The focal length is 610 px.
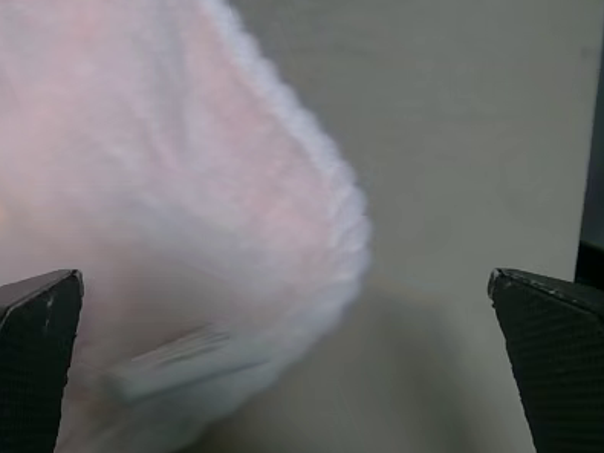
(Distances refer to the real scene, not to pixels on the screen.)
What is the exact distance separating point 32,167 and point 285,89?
73mm

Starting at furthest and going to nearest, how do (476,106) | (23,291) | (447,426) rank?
1. (476,106)
2. (447,426)
3. (23,291)

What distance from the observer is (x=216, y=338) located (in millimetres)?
119

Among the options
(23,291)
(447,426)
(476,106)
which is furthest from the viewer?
(476,106)

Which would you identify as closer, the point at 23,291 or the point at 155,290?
the point at 23,291

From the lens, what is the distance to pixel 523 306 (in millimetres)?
96

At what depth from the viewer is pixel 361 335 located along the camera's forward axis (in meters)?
0.13

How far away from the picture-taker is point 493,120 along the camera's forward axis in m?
0.18

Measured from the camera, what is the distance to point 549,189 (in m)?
0.17

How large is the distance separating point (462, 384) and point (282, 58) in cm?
10.8

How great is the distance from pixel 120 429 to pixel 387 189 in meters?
0.09

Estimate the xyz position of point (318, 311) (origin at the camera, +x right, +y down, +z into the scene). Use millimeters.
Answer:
(3, 18, 129)

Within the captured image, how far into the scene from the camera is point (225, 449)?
0.351 ft

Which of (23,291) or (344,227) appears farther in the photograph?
(344,227)

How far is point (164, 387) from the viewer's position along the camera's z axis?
0.11 metres

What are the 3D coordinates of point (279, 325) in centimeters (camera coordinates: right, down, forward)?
(-0.5, 2.1, 12.5)

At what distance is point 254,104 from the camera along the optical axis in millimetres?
165

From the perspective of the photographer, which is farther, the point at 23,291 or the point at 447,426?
the point at 447,426

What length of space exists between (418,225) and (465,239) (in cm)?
1.2

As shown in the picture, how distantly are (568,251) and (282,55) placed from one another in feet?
0.32

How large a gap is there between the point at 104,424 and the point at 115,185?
59mm

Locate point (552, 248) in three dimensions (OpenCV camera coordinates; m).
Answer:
(0.061, 0.006, 0.155)

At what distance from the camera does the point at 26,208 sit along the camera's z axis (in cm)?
13.2
